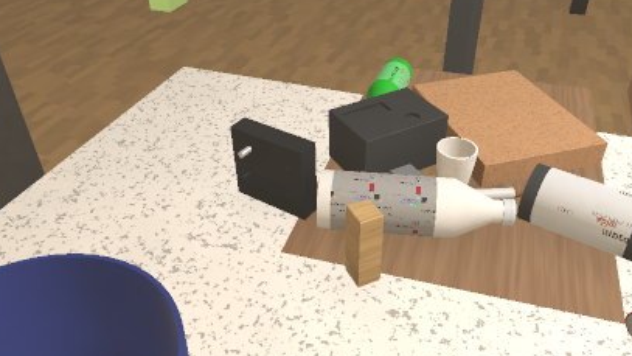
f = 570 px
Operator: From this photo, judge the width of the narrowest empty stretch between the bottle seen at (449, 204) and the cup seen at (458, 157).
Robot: ~4 cm.
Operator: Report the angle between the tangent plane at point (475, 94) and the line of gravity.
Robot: ~90°.
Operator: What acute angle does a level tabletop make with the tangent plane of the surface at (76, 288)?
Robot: ~88°.
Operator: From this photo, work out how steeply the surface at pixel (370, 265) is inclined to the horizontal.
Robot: ~90°.
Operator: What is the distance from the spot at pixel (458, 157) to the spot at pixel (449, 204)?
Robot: ~15 cm.
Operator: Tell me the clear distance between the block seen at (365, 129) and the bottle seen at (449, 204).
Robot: ~3 cm.
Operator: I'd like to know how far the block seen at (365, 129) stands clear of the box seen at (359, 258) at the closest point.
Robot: ~13 cm.
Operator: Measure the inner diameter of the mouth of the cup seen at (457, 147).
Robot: ~5 cm.
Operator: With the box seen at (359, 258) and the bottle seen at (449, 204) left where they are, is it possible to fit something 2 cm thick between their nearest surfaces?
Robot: Yes.
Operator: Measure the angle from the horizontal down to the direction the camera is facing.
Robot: ~36°.
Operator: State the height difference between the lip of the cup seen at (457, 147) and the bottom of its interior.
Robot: ~5 cm.
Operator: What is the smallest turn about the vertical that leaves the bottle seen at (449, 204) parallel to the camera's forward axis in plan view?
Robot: ~81°.
